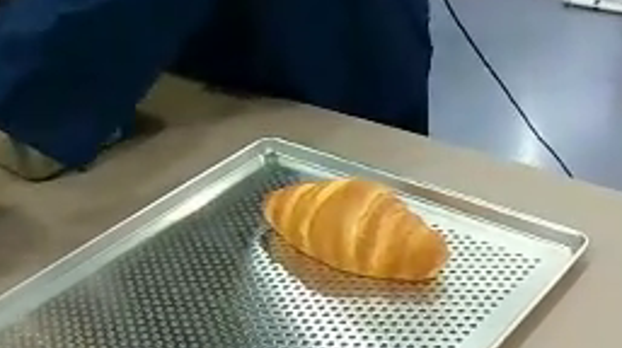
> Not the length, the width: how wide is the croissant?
2.4 in
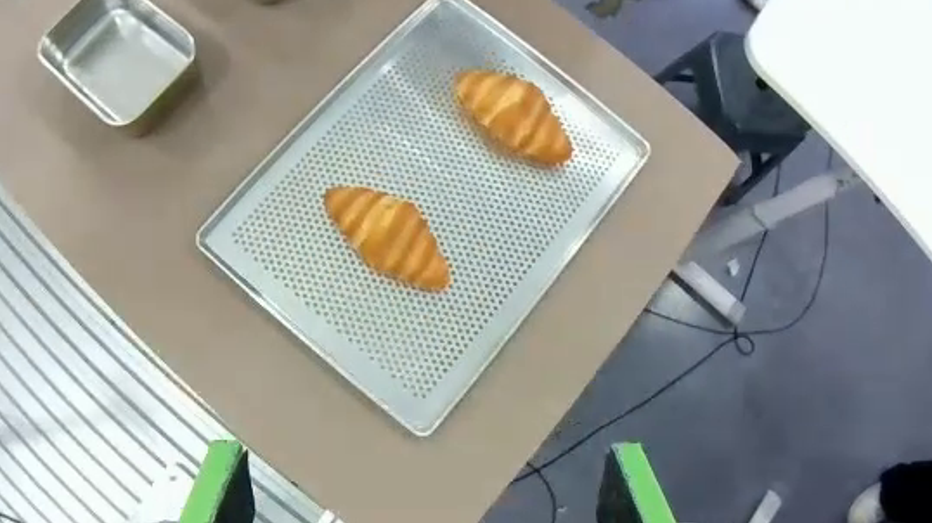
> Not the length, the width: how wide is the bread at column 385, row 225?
2.7 in
